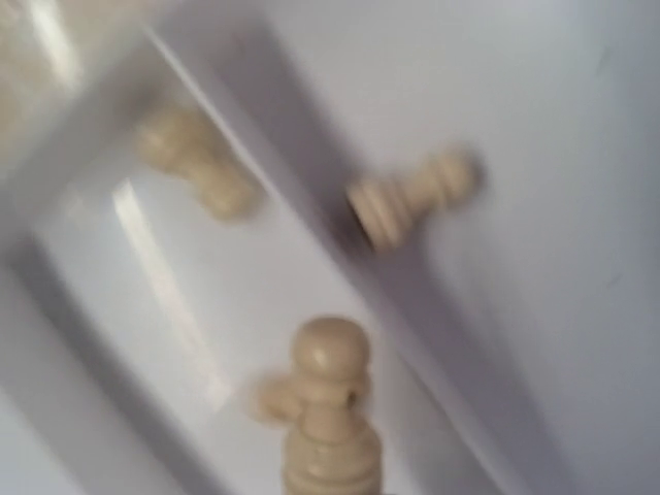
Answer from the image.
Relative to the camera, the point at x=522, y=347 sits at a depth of 12.7 centimeters.
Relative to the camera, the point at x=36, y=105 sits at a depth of 13.1 centimeters.
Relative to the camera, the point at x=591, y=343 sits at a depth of 12.5 centimeters.
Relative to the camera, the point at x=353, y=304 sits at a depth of 12.8 centimeters.
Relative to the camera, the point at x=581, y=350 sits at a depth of 12.6 centimeters.
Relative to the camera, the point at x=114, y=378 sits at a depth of 13.8 centimeters.
